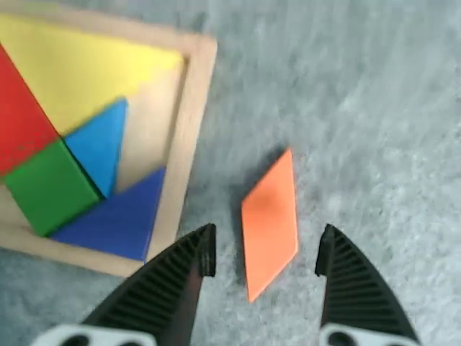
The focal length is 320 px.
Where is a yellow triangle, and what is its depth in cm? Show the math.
Pixel: (75, 72)
Edge pixels: (70, 131), (91, 34)
Span in pixels = √((91 − 70)² + (131 − 34)²) = 99 px
Real span ≈ 4.6 cm
Depth = focal length × real span ÷ span in pixels = 320 × 4.6 ÷ 99 = 14.9 cm
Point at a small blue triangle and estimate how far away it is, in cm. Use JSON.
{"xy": [117, 227], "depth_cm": 15.4}
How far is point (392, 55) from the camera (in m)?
0.151
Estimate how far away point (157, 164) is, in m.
0.159
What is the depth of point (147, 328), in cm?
7.7
